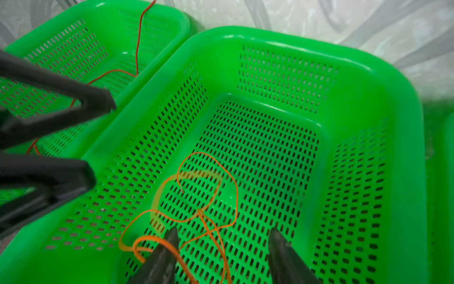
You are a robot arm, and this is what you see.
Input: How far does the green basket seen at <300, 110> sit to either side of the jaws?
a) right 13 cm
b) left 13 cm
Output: a
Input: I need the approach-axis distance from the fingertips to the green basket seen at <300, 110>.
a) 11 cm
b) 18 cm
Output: b
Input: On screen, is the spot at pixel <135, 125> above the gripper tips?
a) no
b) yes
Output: b
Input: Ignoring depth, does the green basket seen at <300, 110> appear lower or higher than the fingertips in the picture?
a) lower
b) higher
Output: b
